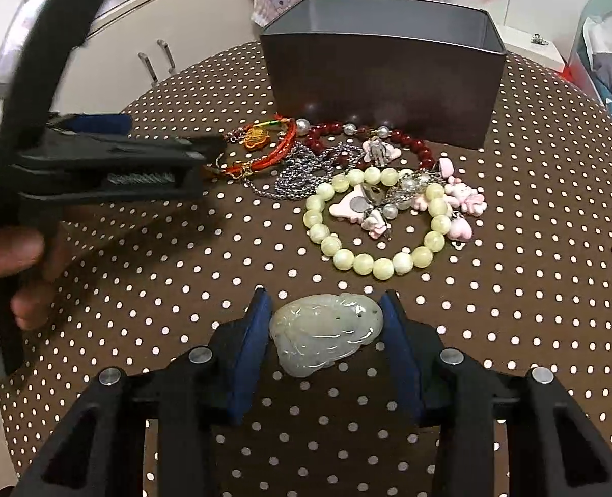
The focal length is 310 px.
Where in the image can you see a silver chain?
(310, 173)

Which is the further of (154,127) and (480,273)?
(154,127)

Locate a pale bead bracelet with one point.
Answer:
(376,224)

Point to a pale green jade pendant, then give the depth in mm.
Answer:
[325, 331], 115 mm

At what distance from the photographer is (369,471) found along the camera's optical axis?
97 millimetres

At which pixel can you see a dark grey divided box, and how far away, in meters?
[386,66], 0.145 meters

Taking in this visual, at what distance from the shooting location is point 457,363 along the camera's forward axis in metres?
0.07

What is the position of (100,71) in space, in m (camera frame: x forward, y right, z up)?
(0.511, -0.472, 0.378)

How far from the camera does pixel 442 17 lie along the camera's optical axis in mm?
171

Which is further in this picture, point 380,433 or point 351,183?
point 351,183

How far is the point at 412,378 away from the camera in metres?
0.07

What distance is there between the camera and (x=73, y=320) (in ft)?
0.47

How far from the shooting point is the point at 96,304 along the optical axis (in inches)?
5.87

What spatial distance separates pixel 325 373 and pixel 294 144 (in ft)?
0.42

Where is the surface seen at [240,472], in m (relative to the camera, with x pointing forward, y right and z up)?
(0.101, -0.027, -0.091)

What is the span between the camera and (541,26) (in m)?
0.87

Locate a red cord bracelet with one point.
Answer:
[269, 142]

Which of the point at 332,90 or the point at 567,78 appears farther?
the point at 567,78

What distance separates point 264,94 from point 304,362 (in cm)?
20.7

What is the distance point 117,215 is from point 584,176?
1.046ft

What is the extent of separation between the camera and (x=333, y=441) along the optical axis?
105 mm

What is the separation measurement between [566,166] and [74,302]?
0.33m
